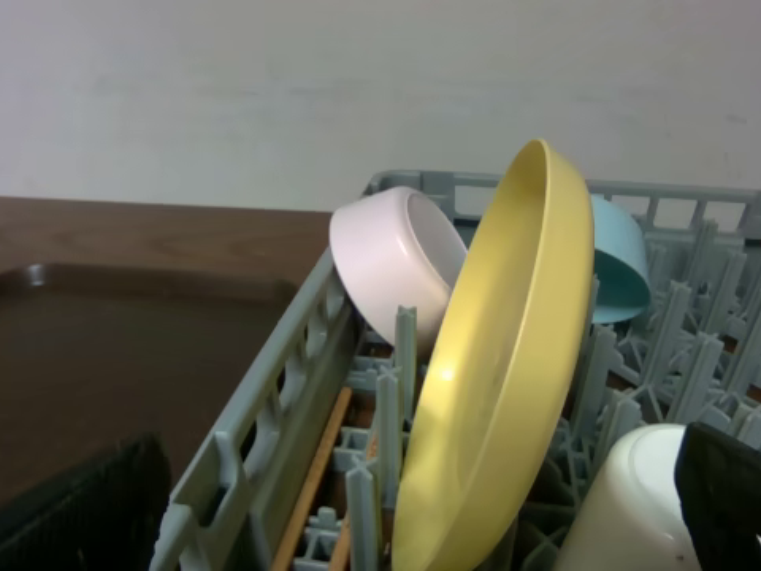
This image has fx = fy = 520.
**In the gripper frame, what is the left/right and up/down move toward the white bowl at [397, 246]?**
1.1 centimeters left and 3.8 centimeters down.

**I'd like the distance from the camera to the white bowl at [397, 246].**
Around 31.0 centimeters.

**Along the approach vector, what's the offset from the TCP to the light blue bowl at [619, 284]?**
Around 24.7 centimeters.

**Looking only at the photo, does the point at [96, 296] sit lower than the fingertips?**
No.

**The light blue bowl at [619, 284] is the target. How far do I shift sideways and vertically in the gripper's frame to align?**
13.9 centimeters right and 7.5 centimeters down.

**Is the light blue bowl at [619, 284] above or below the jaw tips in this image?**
Above.

